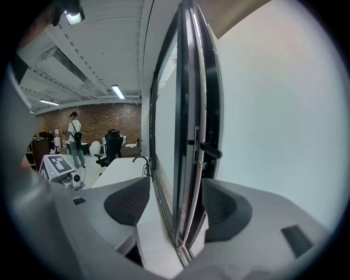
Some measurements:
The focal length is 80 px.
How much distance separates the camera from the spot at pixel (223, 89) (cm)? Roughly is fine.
I'd say 24 cm.
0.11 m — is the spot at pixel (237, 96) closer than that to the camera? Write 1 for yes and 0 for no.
0
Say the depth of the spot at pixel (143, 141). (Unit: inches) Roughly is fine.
I'd estimate 104 in.
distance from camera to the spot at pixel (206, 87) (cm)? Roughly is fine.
Roughly 29 cm from the viewpoint.
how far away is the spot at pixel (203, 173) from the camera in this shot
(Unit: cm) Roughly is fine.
Around 32 cm.
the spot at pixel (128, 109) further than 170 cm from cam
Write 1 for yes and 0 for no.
1
